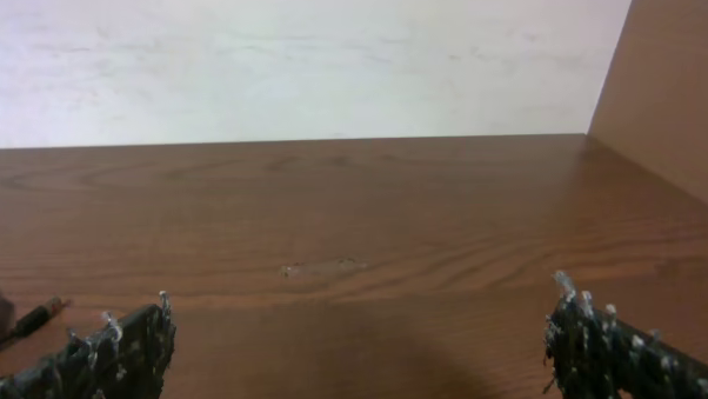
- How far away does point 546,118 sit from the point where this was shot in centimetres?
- Approximately 67 cm.
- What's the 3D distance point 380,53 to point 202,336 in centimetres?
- It comes to 45 cm.
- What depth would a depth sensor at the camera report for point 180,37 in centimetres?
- Estimated at 51 cm.
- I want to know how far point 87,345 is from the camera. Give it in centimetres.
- I'd estimate 7 cm.
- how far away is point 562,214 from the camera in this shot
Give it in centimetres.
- The depth is 46 cm.
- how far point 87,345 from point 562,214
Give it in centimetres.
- The distance is about 49 cm.
